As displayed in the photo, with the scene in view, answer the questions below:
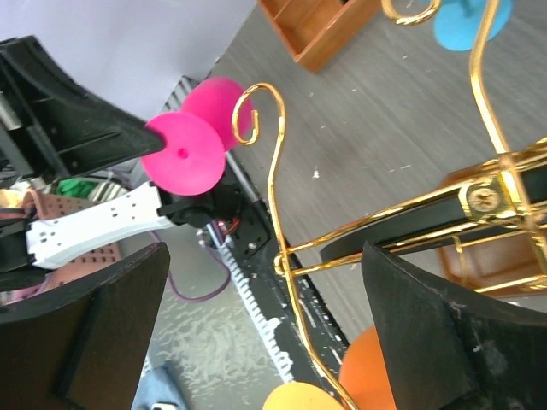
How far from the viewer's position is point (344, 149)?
46.7cm

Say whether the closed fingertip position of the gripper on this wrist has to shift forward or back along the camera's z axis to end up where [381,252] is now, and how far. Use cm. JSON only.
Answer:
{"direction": "back", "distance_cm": 2.2}

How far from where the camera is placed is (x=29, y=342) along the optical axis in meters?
0.063

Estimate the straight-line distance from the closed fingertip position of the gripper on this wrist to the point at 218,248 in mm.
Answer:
479

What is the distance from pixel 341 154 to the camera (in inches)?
18.44

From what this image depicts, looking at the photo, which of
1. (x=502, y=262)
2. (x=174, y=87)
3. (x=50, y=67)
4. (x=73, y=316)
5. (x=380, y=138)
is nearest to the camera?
(x=73, y=316)

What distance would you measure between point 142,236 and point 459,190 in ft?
2.434

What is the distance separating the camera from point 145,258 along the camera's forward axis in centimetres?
12.2

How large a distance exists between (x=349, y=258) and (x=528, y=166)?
0.261ft

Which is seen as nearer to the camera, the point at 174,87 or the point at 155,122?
the point at 155,122

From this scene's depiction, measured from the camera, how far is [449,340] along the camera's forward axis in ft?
0.255

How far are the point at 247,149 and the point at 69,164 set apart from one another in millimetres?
349

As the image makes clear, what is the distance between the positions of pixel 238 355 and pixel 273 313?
114 millimetres

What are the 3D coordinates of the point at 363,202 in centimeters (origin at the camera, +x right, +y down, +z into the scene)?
(12.6, -0.9, 44.5)

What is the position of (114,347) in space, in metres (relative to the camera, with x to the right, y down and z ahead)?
(-0.046, 0.041, 0.098)

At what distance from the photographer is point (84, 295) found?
0.085 meters

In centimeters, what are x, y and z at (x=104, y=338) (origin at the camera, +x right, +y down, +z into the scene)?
(-4.5, 3.6, 9.2)

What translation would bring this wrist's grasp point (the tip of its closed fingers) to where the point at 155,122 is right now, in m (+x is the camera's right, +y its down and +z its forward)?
(-0.091, -0.089, 0.126)

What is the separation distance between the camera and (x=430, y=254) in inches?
15.35

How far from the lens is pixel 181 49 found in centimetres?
65.8

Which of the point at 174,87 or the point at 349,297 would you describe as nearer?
the point at 349,297

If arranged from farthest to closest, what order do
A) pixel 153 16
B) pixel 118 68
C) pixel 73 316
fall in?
pixel 118 68 > pixel 153 16 > pixel 73 316

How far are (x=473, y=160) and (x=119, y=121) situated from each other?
35.8cm

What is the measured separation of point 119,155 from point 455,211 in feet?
0.833

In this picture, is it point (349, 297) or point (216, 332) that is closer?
point (349, 297)

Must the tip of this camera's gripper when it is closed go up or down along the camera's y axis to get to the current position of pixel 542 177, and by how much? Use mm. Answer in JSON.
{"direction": "up", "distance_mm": 28}

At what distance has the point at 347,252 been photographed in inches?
6.29
